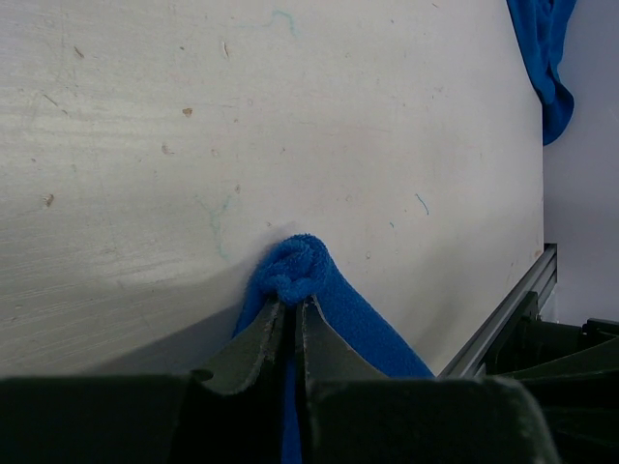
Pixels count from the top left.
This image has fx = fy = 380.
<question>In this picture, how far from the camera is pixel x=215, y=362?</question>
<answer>~8.1 centimeters</answer>
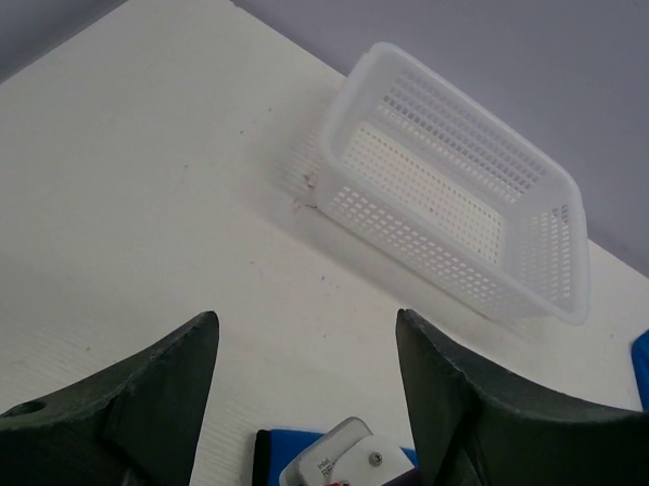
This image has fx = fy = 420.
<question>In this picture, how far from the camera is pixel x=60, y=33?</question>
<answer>~45.9 centimeters</answer>
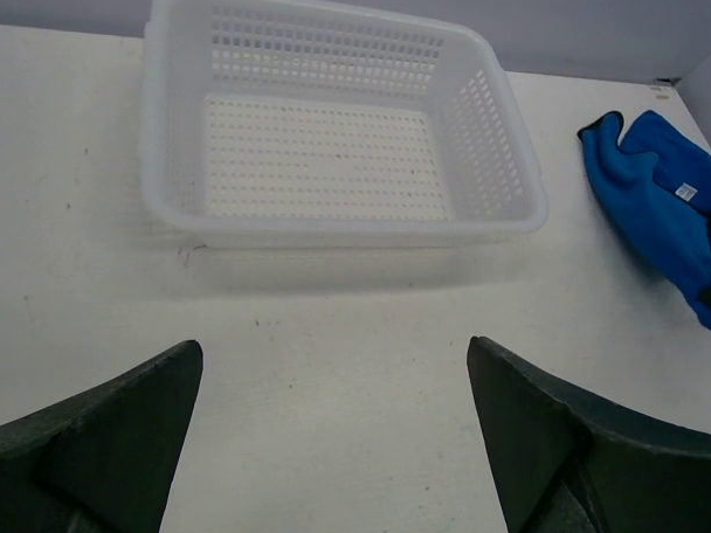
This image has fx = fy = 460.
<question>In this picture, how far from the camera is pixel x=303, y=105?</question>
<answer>~52.3 centimeters</answer>
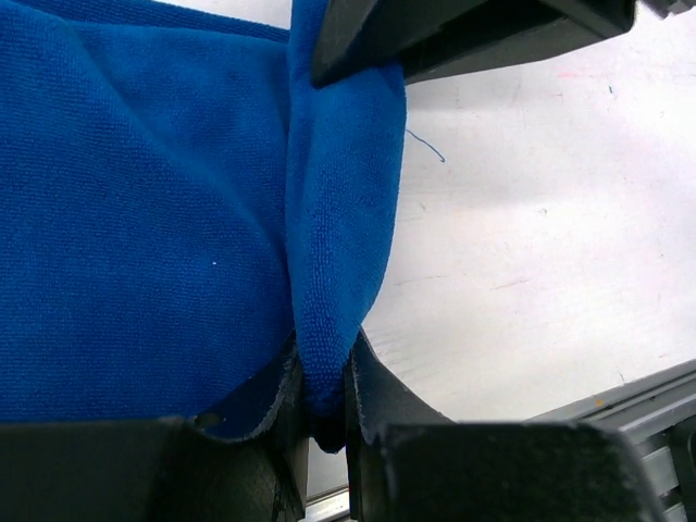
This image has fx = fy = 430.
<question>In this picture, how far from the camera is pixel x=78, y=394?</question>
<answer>~12.4 centimeters</answer>
